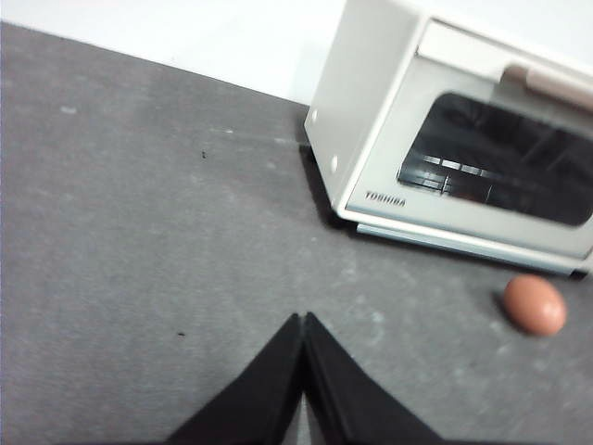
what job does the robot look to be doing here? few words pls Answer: probably picking up a food item
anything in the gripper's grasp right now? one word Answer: nothing
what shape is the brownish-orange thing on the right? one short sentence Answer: It's a rounded oval.
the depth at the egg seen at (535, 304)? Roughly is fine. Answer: Roughly 38 centimetres.
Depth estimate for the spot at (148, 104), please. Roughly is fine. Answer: Roughly 52 centimetres.
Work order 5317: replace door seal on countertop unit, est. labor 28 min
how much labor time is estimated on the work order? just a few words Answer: 28 min
